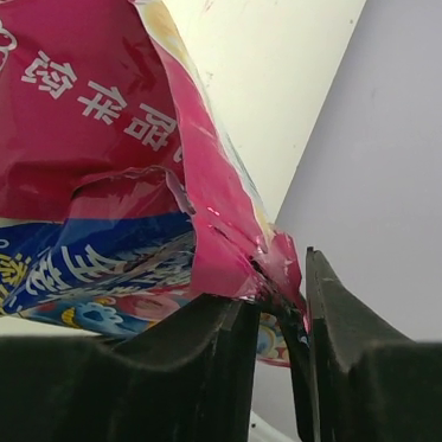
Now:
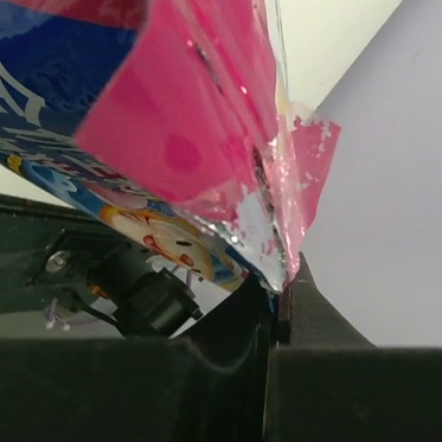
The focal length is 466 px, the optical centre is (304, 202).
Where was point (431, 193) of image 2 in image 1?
[426, 217]
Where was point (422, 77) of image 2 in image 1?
[385, 113]
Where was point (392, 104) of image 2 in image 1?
[365, 145]
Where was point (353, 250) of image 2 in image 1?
[369, 292]
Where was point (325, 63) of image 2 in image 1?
[290, 128]
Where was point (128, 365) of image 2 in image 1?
on the gripper
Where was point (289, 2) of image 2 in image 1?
[238, 92]
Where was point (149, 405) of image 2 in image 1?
on the gripper
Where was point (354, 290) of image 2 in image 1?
hidden
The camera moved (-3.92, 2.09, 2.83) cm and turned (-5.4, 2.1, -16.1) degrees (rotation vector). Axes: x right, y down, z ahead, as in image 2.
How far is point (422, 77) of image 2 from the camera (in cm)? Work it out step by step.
In image 1: (385, 113)
Lens distortion: small
With the camera's turn undone = (385, 113) rotated by (5.4, -2.1, 16.1) degrees = (397, 92)
Disparity in x = 397 − 422 = -25 px
Pixels from centre = 397 − 304 = 93 px
Depth = (focal length × move right − pixels from centre × move ahead) / disparity = (466 × (-3.92) − 93 × 2.83) / (-25) = (-1826.72 − 263.19) / (-25) = -2089.91 / (-25) = 83.6 cm
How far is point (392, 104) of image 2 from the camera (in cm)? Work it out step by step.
In image 1: (365, 145)
Lens distortion: small
With the camera's turn undone = (365, 145) rotated by (5.4, -2.1, 16.1) degrees = (368, 118)
Disparity in x = 368 − 392 = -24 px
Pixels from centre = 368 − 304 = 64 px
Depth = (focal length × move right − pixels from centre × move ahead) / disparity = (466 × (-3.92) − 64 × 2.83) / (-24) = (-1826.72 − 181.12) / (-24) = -2007.84 / (-24) = 83.7 cm
